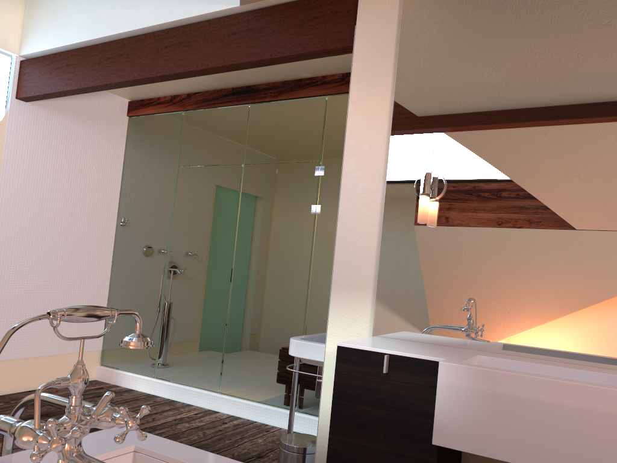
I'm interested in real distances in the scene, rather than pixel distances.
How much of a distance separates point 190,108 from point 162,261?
1301 millimetres

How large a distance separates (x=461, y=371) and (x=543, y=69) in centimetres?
125

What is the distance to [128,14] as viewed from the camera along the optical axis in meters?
3.41

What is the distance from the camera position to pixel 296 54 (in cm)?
274

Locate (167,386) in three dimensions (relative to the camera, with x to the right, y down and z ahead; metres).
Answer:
(-1.14, 1.08, 4.30)

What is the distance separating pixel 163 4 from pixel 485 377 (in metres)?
2.87

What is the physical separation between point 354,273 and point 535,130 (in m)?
0.95

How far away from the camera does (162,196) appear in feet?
14.8

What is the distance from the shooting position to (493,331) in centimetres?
209

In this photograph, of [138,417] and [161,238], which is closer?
[138,417]

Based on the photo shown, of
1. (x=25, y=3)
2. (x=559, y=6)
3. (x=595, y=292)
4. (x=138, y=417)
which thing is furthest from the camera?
(x=25, y=3)

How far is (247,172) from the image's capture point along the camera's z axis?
410cm

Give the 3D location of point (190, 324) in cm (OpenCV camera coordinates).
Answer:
(-94, 57, 425)

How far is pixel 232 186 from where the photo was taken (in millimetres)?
4156

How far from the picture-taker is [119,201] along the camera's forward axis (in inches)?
189

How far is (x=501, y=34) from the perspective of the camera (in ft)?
7.22

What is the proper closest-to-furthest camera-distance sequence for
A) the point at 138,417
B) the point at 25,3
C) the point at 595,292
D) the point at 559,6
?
the point at 138,417 < the point at 595,292 < the point at 559,6 < the point at 25,3

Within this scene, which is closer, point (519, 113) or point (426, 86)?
point (519, 113)

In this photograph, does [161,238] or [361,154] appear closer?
[361,154]

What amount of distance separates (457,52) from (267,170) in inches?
77.8

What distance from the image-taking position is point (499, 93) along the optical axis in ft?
7.13

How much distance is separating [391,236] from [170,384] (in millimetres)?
2688

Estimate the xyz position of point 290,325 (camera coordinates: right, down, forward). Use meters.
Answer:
(-0.13, 0.51, 3.79)
